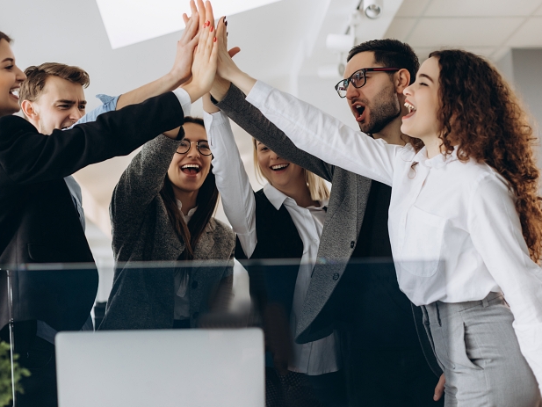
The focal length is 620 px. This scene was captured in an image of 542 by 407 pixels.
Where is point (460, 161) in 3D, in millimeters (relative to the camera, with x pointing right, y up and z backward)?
(365, 81, -1202)

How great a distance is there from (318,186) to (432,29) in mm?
2592

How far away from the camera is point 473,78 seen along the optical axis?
1330 mm

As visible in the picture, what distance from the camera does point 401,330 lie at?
1075mm

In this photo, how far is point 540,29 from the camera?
3941 mm

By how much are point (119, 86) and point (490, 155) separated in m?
3.58

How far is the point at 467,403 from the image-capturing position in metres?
1.07

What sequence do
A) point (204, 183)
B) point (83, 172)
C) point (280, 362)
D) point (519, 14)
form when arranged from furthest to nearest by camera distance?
point (83, 172)
point (519, 14)
point (204, 183)
point (280, 362)

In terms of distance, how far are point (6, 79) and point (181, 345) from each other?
0.77m

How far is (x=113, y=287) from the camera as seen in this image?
3.19ft

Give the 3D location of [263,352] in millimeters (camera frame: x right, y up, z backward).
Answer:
(-13, -234, -970)

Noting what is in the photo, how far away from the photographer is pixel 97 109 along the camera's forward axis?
56.4 inches

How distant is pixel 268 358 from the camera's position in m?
0.97

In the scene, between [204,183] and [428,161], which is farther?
[204,183]

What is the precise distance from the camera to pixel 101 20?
3477mm

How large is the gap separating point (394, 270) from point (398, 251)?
7 centimetres

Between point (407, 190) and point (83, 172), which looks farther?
point (83, 172)

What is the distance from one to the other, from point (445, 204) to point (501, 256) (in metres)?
0.14

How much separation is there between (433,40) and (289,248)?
10.7ft

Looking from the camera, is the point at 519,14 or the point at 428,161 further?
the point at 519,14

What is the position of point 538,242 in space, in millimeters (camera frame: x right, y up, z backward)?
(521, -75, -1223)

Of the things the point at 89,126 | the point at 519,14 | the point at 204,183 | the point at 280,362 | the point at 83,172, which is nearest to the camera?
the point at 280,362

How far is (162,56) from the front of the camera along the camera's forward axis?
162 inches
